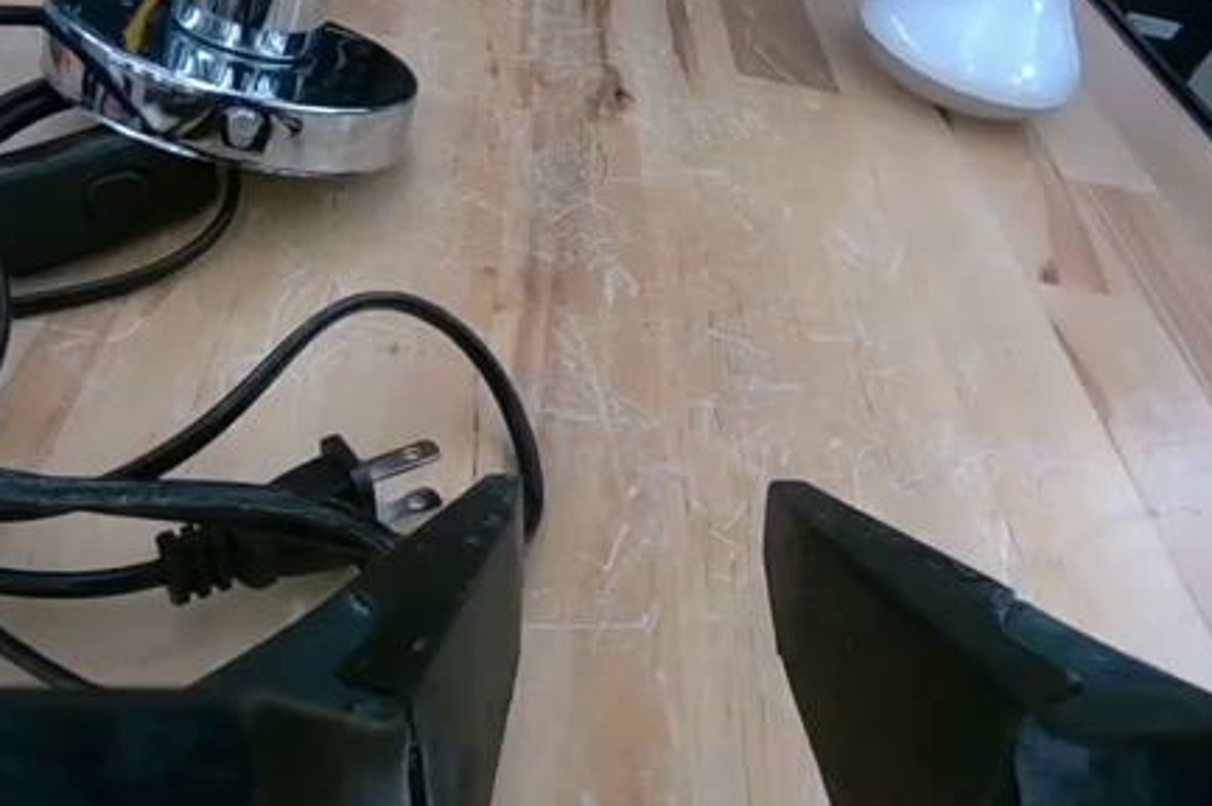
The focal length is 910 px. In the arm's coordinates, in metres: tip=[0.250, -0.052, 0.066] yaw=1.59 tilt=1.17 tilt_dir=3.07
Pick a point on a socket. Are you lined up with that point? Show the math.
Socket: pixel (239, 57)
Spot straight below the gripper: (515, 760)
Error right in the picture ≈ -0.082 m
Error up in the picture ≈ 0.154 m
Picture right, in the arm's axes = (cos(yaw), sin(yaw)) = (cos(1.59), sin(1.59)) = (-0.019, 1.000)
Picture up, in the arm's axes = (-sin(yaw), cos(yaw)) = (-1.000, -0.019)
Move = error right × picture right + error up × picture up = -0.082 × (-0.019, 1.000) + 0.154 × (-1.000, -0.019) = (-0.152, -0.085) m
Goal = tip + move = (0.250, -0.052) + (-0.152, -0.085) = (0.098, -0.137) m
Distance to move = √((-0.152)² + (-0.085)²) = 0.174 m
Lined up (within 0.02 m)? 0.174 ≥ 0.02, so no
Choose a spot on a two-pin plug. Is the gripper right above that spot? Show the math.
Two-pin plug: pixel (345, 479)
Spot straight below the gripper: (515, 760)
Error right in the picture ≈ -0.036 m
Error up in the picture ≈ 0.038 m
Picture right, in the arm's axes = (cos(yaw), sin(yaw)) = (cos(1.59), sin(1.59)) = (-0.019, 1.000)
Picture up, in the arm's axes = (-sin(yaw), cos(yaw)) = (-1.000, -0.019)
Move = error right × picture right + error up × picture up = -0.036 × (-0.019, 1.000) + 0.038 × (-1.000, -0.019) = (-0.037, -0.037) m
Goal = tip + move = (0.250, -0.052) + (-0.037, -0.037) = (0.213, -0.089) m
Distance to move = √((-0.037)² + (-0.037)²) = 0.052 m
Lined up (within 0.02 m)? 0.052 ≥ 0.02, so no
